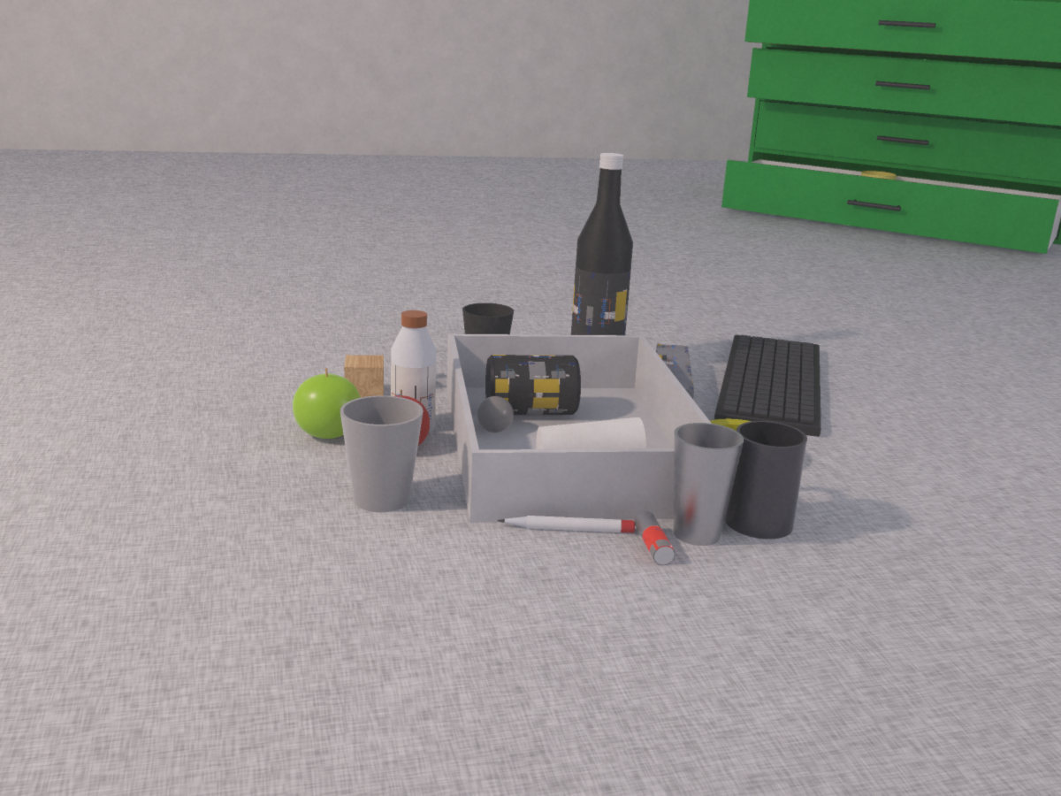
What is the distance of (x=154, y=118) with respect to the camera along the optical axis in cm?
316.3

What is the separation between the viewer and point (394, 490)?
102.7 cm

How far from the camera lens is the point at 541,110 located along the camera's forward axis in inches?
135.87

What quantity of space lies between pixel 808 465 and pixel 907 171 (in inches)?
77.77

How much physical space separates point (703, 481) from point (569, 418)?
338 millimetres

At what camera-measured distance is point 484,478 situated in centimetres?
100.8

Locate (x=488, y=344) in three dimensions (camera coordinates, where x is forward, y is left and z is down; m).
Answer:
(1.352, 0.055, -0.070)

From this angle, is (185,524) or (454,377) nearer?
(185,524)

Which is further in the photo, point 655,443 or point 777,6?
point 777,6

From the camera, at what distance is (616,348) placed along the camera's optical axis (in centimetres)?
137.9

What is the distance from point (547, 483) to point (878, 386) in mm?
664

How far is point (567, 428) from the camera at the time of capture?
43.36 inches

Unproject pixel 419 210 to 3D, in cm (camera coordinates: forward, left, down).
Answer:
(251.4, 26.9, -45.3)

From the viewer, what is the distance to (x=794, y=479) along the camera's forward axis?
100.7 cm

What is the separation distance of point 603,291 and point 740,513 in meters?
0.46

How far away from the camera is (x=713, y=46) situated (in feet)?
11.55

